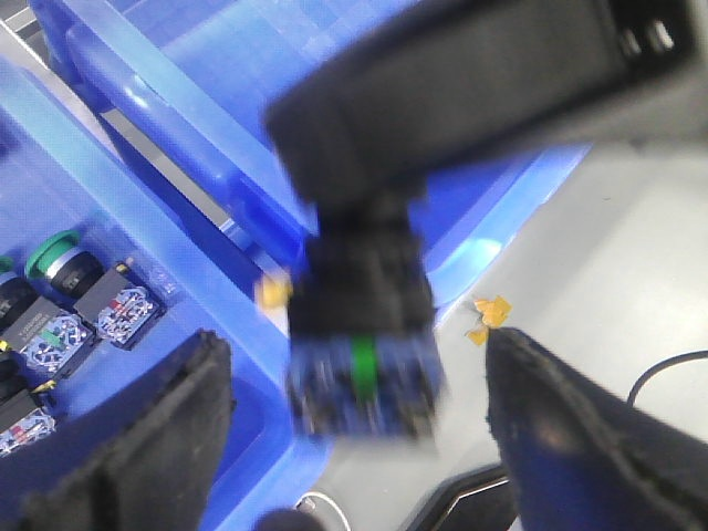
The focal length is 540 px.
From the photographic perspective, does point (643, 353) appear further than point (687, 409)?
Yes

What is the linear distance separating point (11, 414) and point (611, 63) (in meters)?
0.332

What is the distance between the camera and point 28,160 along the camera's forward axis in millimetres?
363

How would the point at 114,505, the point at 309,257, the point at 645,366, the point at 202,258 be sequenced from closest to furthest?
the point at 114,505 → the point at 309,257 → the point at 202,258 → the point at 645,366

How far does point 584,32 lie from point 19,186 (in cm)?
37.3

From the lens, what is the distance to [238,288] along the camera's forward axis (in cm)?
21.5

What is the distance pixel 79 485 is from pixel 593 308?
1370mm

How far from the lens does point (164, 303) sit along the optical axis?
338mm

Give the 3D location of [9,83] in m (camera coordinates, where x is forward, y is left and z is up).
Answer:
(0.220, 0.139, 0.063)

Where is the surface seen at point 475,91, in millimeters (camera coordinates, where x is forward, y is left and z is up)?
(94, -21, 26)

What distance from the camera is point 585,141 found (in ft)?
0.312

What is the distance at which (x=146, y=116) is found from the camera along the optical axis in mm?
251

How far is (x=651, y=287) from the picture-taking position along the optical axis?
1322 millimetres

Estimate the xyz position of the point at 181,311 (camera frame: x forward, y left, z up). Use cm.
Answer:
(35.1, 11.2, -4.5)

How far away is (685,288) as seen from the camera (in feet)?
4.352

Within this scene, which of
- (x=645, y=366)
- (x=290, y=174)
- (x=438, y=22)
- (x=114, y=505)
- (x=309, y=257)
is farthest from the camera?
(x=645, y=366)

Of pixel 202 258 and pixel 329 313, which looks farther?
pixel 202 258

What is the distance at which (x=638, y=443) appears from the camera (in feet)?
0.237

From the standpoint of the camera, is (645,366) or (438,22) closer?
(438,22)

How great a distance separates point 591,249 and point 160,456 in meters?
1.411

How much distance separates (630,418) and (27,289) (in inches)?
13.23

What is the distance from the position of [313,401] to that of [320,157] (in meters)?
0.074

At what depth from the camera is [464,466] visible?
948mm
